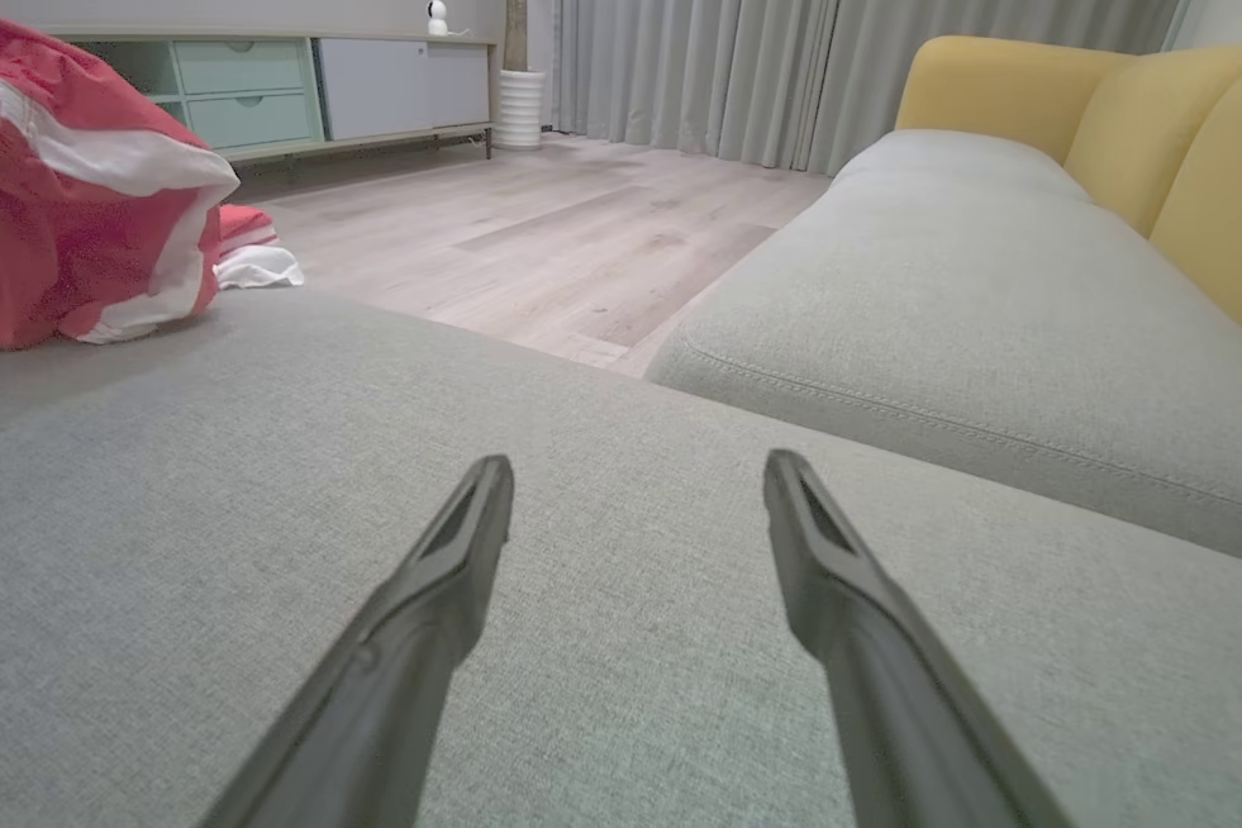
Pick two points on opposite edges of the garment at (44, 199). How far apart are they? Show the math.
Real size ≈ 15.7 cm
Opposite edges: (44, 34), (44, 339)
Size in the image = 339 - 34 = 305 px
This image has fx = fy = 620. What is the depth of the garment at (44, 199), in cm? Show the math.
Distance = focal length · real size / size in the image = 620 · 15.7 / 305 = 31.9 cm
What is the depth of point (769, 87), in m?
3.285
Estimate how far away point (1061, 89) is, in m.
2.085
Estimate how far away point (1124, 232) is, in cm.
94.7
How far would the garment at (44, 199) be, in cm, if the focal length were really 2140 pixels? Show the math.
Distance = focal length · real size / size in the image = 2140 · 15.7 / 305 = 110.2 cm
